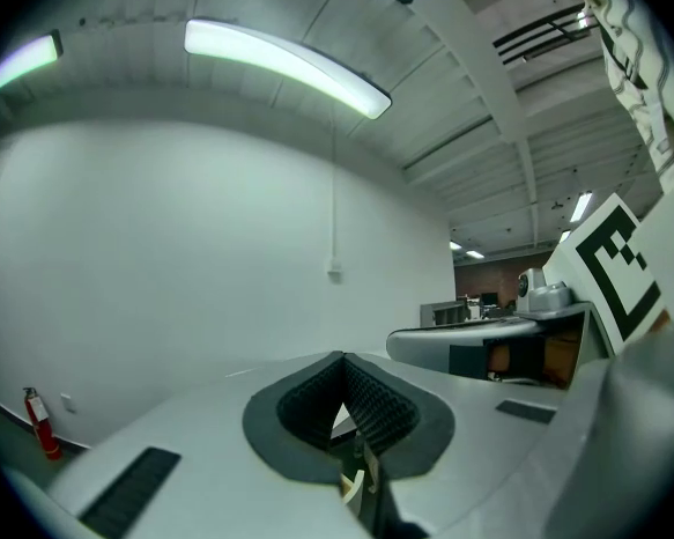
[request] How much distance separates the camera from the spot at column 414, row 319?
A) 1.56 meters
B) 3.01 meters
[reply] A
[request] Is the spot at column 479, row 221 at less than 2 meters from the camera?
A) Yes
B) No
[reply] B
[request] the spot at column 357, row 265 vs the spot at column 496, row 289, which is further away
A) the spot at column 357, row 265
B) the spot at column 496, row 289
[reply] B
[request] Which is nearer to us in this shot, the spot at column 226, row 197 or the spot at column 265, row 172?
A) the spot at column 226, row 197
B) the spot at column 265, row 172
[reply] A
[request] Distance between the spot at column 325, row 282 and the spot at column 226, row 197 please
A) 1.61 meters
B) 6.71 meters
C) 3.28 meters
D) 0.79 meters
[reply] D
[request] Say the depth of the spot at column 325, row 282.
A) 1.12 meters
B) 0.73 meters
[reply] A
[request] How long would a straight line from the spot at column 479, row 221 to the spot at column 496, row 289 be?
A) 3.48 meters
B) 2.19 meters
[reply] A
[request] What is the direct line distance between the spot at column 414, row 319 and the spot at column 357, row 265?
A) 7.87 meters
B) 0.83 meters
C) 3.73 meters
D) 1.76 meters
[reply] B
